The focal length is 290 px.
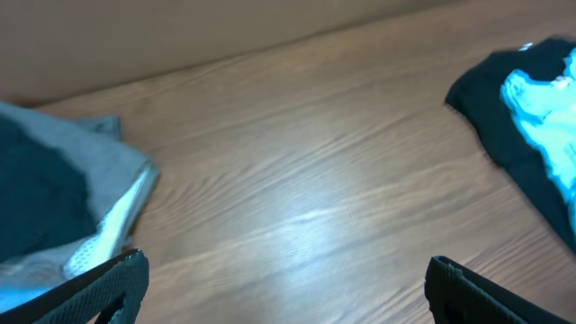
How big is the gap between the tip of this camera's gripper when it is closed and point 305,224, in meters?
0.41

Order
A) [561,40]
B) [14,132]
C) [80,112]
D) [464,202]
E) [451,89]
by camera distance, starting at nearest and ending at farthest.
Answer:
1. [14,132]
2. [464,202]
3. [80,112]
4. [451,89]
5. [561,40]

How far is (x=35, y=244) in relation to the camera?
362mm

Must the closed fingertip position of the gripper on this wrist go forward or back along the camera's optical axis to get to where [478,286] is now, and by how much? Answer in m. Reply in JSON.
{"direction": "back", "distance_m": 0.024}

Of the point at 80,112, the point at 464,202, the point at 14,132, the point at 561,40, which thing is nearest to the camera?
the point at 14,132

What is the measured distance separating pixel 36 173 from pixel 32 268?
12.6 centimetres

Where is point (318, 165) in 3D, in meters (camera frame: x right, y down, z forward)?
(0.054, 0.004, 0.546)

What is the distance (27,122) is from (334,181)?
0.50 metres

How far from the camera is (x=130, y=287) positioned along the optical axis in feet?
0.28

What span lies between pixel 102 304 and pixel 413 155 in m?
0.57

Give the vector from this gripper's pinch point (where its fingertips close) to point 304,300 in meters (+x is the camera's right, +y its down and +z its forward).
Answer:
(0.026, 0.181, 0.361)

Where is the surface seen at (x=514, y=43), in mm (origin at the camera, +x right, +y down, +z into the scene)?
(538, -285, 691)

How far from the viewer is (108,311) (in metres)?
0.08

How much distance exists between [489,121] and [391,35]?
0.29 m

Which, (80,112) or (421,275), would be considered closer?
(421,275)

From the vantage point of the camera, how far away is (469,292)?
0.07 m

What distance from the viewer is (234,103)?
1.941 feet

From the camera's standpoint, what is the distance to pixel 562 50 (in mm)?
675

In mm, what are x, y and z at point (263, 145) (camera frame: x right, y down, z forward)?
(-49, -33, 558)

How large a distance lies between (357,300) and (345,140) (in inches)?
11.08

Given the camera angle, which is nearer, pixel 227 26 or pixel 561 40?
pixel 227 26

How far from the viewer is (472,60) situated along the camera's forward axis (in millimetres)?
664

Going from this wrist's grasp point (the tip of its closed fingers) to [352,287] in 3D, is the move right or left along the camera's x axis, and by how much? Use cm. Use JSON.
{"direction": "right", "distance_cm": 10.2}

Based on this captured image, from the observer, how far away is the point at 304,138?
56.8cm

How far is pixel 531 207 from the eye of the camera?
0.53m

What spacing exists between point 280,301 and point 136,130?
40.9 centimetres

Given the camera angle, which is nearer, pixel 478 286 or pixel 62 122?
pixel 478 286
